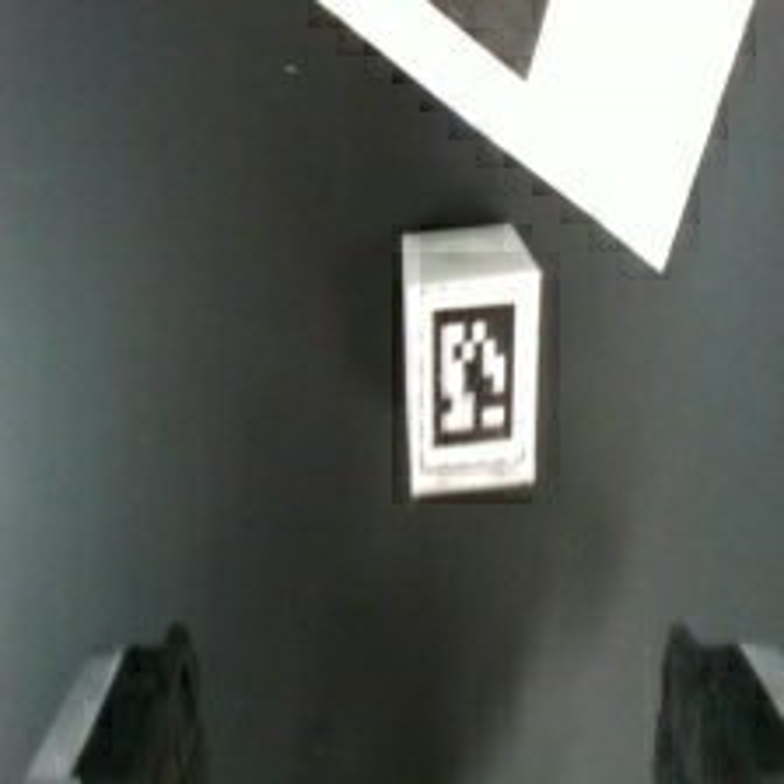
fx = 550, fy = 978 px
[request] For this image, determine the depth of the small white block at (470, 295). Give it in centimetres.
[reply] 12.9 centimetres from the camera.
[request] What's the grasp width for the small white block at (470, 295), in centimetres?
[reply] 3.1 centimetres, roughly.
